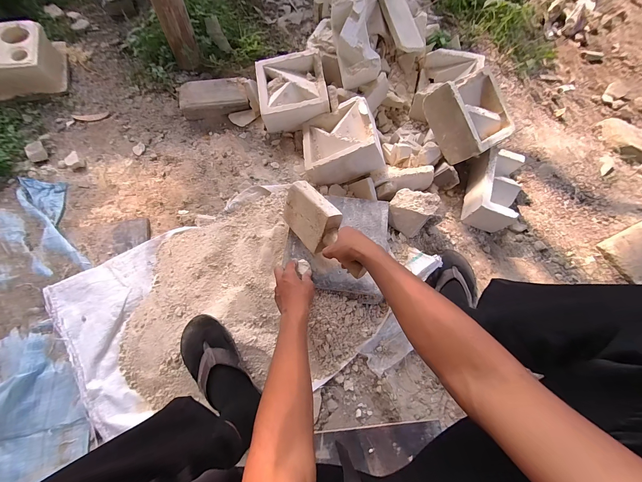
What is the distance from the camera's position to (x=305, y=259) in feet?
2.144

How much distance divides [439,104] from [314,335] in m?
0.668

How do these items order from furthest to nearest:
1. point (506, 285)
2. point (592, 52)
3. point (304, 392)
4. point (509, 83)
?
point (592, 52)
point (509, 83)
point (506, 285)
point (304, 392)

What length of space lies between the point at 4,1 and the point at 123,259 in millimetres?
1189

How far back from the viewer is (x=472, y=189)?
0.769 meters

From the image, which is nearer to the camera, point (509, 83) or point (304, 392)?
point (304, 392)

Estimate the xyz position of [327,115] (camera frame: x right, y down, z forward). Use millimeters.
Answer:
(18, -367, 799)

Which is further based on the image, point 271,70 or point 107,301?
point 271,70

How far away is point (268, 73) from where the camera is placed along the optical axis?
84.5cm

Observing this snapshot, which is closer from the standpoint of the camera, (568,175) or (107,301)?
(107,301)

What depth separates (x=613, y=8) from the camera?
4.711ft

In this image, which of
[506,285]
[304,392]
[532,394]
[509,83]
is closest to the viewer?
[532,394]

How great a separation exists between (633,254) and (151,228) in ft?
4.134

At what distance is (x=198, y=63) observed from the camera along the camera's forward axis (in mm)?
912

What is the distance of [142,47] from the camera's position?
0.930 m

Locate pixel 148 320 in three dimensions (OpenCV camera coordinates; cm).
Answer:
(-40.5, 18.7, 64.0)

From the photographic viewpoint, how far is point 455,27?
1.035 metres

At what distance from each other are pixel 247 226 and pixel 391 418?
1.842 feet

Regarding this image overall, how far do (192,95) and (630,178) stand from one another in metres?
1.410

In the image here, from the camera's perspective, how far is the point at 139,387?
601 mm

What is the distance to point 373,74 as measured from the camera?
2.541 feet

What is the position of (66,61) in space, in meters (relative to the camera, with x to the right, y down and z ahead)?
(-0.920, -0.650, 0.989)

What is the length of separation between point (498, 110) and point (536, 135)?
205mm
